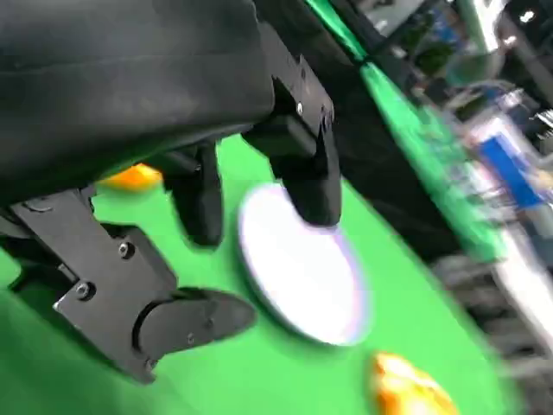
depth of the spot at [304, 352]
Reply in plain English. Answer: I'd say 325 mm.
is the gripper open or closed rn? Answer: It's open, with the fingers spread apart.
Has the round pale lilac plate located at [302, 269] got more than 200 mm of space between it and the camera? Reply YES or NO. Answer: YES
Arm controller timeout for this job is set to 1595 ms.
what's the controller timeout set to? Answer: 1595 ms
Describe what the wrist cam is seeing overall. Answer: Black gripper fingers reach over a bright green surface with a round white plate-like object on it. There are orange-yellow items on the surface, one partly hidden behind the gripper and one near the bottom edge. The background at the right is blurry and cluttered.
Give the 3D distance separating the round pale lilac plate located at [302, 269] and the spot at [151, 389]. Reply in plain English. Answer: ~208 mm
